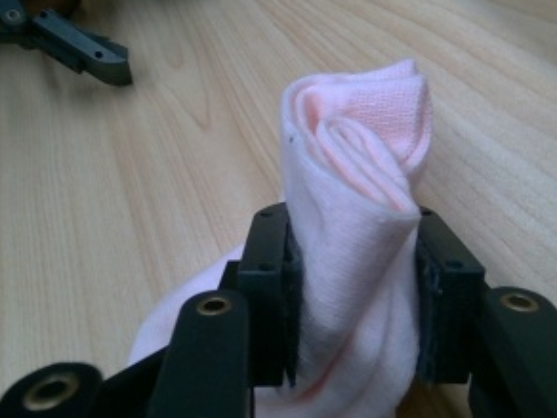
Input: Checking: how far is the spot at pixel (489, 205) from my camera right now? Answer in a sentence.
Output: The distance from the camera to the spot at pixel (489, 205) comes out to 111 mm.
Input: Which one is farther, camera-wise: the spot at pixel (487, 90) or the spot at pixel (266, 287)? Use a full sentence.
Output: In this photo, of the spot at pixel (487, 90) and the spot at pixel (266, 287), the more distant one is the spot at pixel (487, 90).
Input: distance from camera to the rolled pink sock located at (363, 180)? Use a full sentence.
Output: The picture puts the rolled pink sock located at (363, 180) at a depth of 74 mm.
